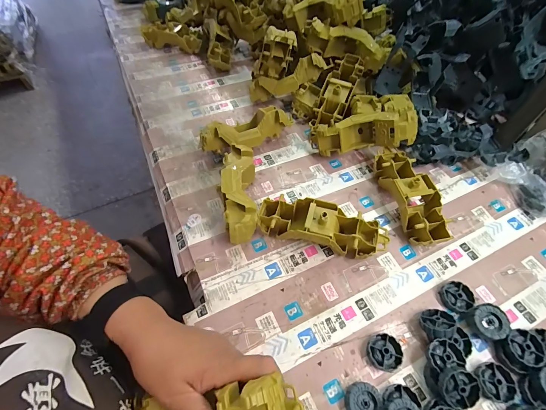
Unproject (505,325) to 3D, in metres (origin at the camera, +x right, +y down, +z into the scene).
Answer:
(0.279, 0.144, 0.337)

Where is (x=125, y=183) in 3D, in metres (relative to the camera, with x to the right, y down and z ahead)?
(-0.755, -0.112, 1.440)

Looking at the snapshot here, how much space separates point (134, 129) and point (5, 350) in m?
1.738

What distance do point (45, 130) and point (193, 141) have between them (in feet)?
5.575

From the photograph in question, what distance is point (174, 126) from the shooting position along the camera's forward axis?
570mm

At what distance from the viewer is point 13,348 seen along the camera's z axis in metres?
0.209

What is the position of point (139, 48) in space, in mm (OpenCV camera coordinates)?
(-372, -436, 782)

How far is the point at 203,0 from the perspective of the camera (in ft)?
2.338

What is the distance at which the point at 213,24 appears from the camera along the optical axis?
69.0 cm

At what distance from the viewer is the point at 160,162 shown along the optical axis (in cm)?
51.4

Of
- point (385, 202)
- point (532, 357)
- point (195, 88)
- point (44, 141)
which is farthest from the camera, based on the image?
point (44, 141)

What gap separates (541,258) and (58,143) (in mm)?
2119

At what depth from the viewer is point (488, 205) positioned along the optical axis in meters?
0.463

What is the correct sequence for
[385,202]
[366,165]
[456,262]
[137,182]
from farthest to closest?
[137,182] → [366,165] → [385,202] → [456,262]

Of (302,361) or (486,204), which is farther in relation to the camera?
(486,204)

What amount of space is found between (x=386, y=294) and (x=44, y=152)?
6.402 ft

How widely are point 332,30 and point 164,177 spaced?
0.416 m

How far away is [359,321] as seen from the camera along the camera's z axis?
1.166 feet

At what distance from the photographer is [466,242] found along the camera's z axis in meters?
0.424

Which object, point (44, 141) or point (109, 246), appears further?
point (44, 141)

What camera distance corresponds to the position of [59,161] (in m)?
1.511

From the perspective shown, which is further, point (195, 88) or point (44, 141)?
point (44, 141)

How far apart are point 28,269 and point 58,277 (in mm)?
26
